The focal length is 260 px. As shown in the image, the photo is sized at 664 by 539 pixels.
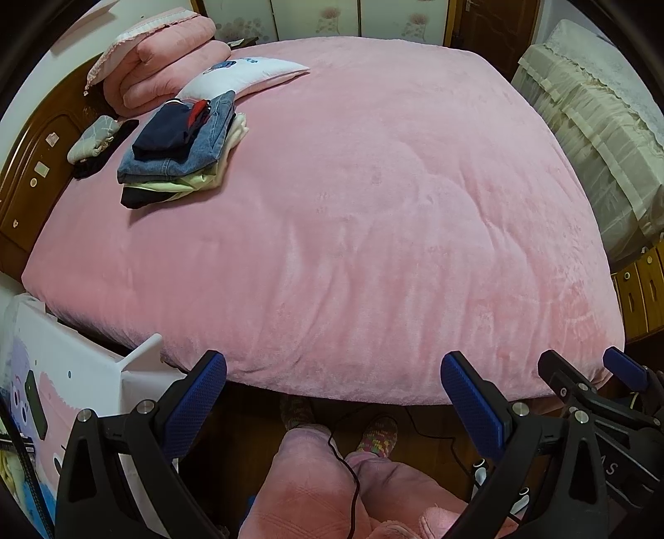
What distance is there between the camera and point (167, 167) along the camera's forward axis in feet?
1.35

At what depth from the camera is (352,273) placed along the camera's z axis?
0.40 m

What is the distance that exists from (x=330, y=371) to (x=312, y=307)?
0.10 m

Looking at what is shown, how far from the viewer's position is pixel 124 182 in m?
0.41

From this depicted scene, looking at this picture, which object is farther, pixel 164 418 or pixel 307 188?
pixel 307 188

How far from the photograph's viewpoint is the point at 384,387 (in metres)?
0.35

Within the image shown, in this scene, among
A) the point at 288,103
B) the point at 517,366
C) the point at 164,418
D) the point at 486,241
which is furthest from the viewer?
the point at 288,103

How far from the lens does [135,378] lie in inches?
9.67

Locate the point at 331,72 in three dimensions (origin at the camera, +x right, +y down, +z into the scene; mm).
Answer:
(5, -786, 725)

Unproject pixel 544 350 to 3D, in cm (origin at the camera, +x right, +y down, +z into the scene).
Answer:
(37.3, 12.3, 31.5)

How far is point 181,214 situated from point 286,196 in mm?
239

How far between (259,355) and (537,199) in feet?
2.17

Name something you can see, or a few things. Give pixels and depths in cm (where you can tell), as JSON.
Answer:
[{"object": "white pillow", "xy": [245, 75], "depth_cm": 61.5}, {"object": "pink bed", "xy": [374, 207], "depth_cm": 44.2}, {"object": "folded pink quilt", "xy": [162, 71]}, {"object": "wooden headboard", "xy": [29, 166]}, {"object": "white box", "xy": [75, 382]}]

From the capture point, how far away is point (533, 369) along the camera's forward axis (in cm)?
31.8

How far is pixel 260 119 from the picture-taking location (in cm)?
60.3

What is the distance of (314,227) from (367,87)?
58.9cm

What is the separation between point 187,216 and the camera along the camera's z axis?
1.540ft

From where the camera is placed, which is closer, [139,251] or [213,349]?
[213,349]
